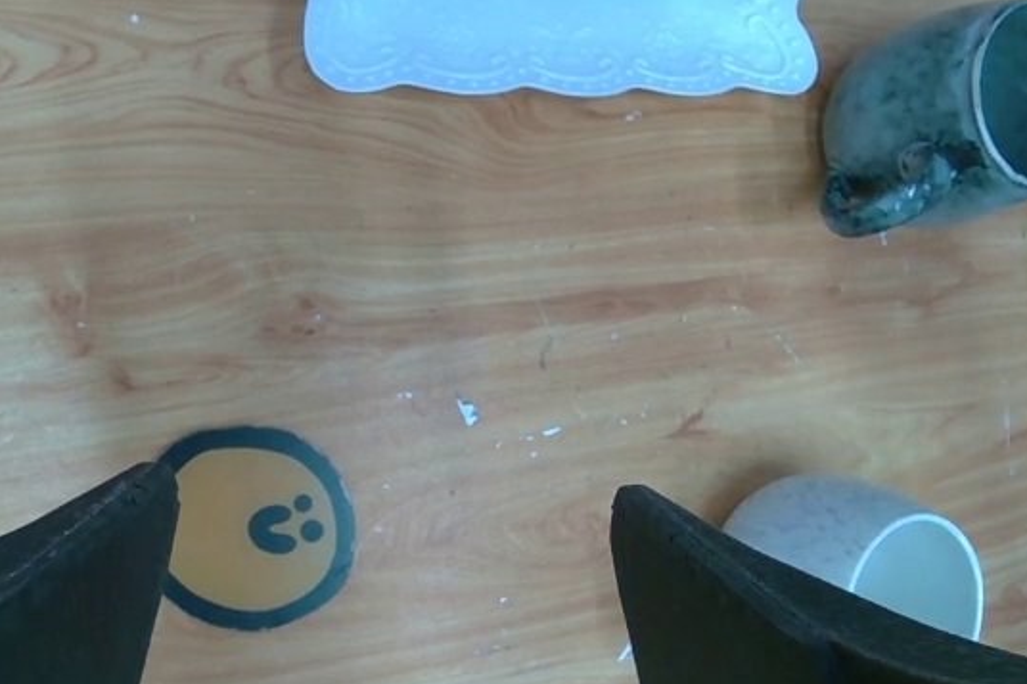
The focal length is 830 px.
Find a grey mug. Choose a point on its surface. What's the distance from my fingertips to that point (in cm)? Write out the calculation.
Where the fingertips would meet: at (391, 495), depth: about 14.9 cm
Grey mug: at (964, 106), depth: about 33.6 cm
Ahead = object depth - fingertip depth = 33.6 - 14.9 = 18.7 cm
Right of the fingertips: about 23.5 cm
Down from the fingertips: about -13.6 cm
Straight-line distance = sqrt(ahead^2 + right^2 + down^2) = sqrt(18.7^2 + 23.5^2 + (-13.6)^2) = 33.0 cm
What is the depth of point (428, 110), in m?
0.35
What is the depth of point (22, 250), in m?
0.31
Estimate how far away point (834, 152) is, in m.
0.40
